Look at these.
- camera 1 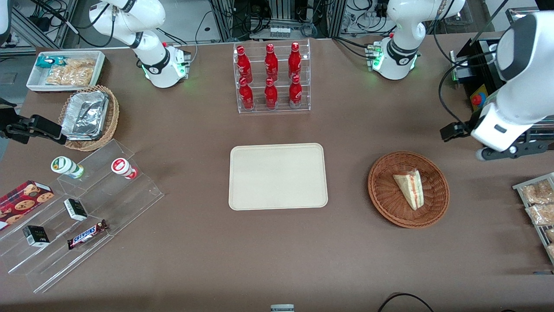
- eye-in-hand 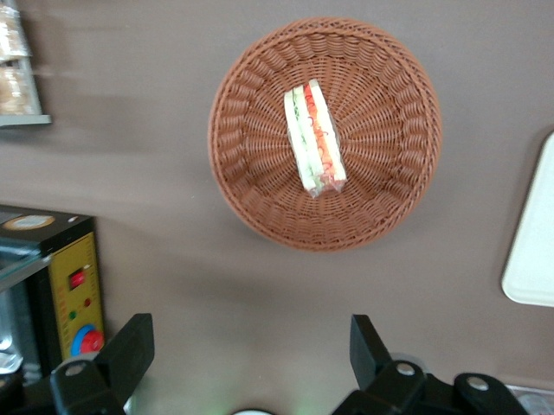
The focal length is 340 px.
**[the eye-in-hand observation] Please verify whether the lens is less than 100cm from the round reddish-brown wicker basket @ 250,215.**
yes

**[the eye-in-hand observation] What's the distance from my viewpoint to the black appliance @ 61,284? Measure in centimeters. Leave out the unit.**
49.1

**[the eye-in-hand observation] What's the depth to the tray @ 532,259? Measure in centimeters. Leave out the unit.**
49.2

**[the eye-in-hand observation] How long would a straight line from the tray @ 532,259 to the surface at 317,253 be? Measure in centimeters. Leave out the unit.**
31.5

